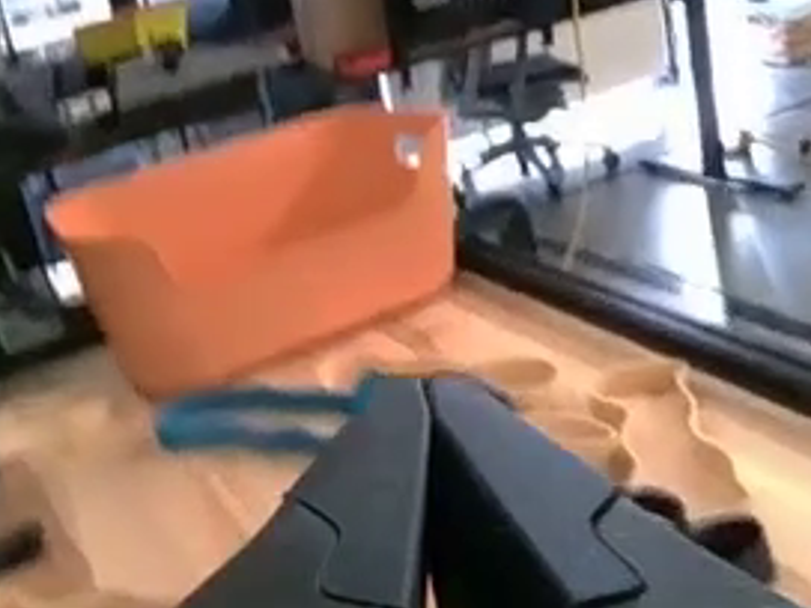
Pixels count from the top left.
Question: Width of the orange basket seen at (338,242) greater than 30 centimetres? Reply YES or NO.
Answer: NO.

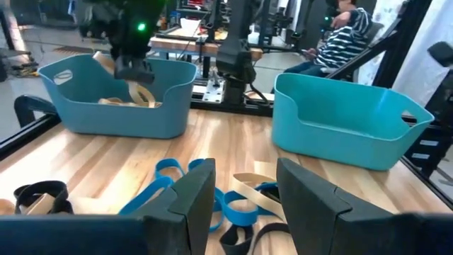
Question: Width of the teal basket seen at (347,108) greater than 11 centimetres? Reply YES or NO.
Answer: YES.

